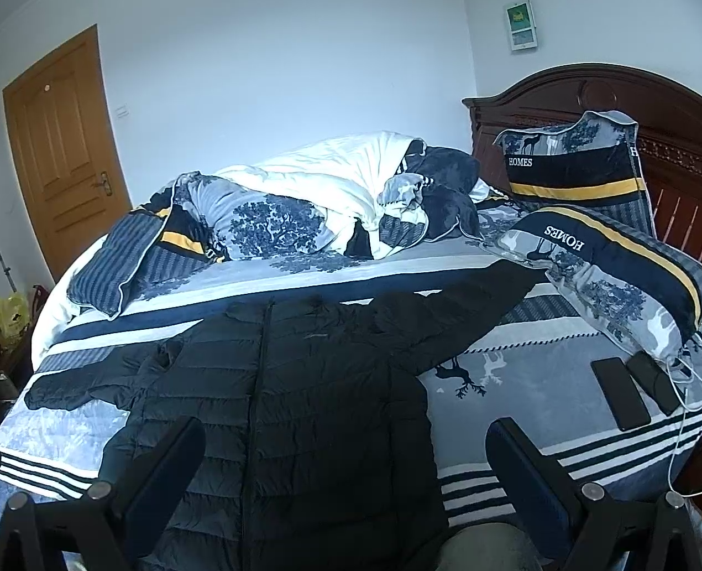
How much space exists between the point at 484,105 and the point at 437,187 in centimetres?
125.0

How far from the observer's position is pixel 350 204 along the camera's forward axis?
42.22 inches

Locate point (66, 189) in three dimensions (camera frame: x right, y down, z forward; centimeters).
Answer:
(-207.6, -77.7, 178.0)

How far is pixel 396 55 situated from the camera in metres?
1.838

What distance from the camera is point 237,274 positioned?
1.057 metres

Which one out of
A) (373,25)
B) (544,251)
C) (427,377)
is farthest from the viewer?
(373,25)

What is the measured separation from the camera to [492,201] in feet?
4.648

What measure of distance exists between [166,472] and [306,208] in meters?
1.055

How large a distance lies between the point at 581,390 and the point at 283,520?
52.3 cm

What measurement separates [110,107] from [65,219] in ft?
3.043

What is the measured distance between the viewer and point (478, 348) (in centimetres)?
61.8

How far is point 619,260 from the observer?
2.113 feet

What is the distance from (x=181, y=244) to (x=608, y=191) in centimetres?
146.5

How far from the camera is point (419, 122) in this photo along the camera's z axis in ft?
6.815

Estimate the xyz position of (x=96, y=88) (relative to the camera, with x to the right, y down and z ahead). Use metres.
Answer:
(-1.689, -1.402, 1.522)

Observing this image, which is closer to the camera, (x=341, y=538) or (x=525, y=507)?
(x=525, y=507)

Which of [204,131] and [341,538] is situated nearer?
[341,538]

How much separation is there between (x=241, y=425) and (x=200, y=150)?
1.992m

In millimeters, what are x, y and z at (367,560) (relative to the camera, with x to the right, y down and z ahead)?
(22, 306, 290)

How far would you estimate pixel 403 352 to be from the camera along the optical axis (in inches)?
23.05

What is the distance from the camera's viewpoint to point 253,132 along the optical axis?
194.4 centimetres

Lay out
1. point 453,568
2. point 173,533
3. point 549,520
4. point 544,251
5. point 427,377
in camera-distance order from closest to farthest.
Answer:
point 549,520 → point 453,568 → point 173,533 → point 427,377 → point 544,251

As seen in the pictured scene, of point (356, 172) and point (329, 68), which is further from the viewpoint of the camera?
point (329, 68)
